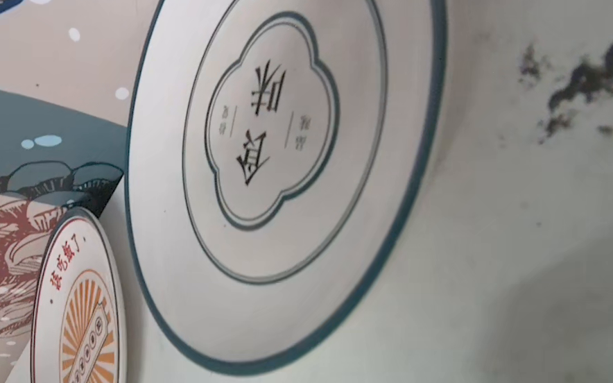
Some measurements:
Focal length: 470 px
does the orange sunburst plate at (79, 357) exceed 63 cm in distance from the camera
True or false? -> False.
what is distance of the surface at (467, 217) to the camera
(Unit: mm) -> 133 mm.
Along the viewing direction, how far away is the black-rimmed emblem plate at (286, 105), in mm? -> 178 mm.
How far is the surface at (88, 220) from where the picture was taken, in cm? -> 28.5 cm.
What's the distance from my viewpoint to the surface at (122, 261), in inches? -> 11.0 in.
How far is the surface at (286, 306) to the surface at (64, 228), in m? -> 0.229 m.
